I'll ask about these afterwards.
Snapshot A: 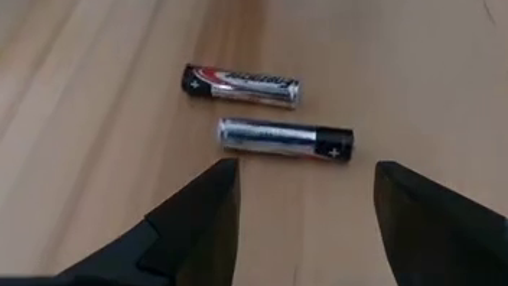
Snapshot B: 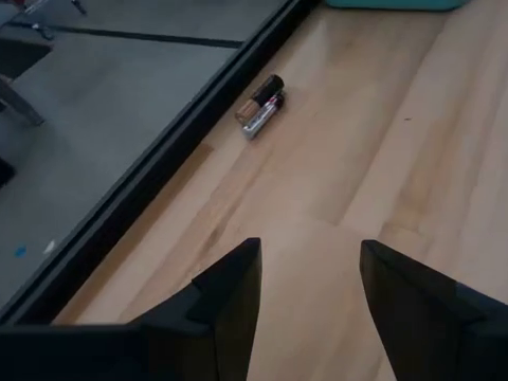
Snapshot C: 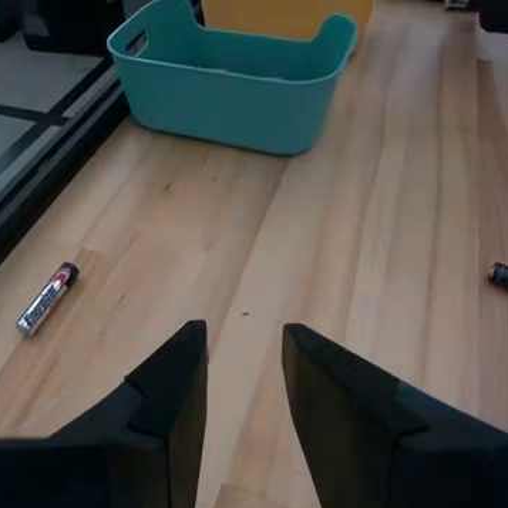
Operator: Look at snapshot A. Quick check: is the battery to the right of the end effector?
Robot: no
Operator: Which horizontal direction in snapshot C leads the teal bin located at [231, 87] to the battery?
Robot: left
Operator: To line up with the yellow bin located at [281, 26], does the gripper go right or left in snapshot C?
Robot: right
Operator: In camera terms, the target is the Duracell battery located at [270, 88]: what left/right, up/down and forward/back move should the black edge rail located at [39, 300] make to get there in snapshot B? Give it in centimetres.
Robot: right 13.5 centimeters, up 14.4 centimeters, forward 6.2 centimeters
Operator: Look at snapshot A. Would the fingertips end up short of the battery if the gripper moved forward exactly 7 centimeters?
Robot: no
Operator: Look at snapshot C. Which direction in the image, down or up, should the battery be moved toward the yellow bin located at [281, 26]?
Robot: up
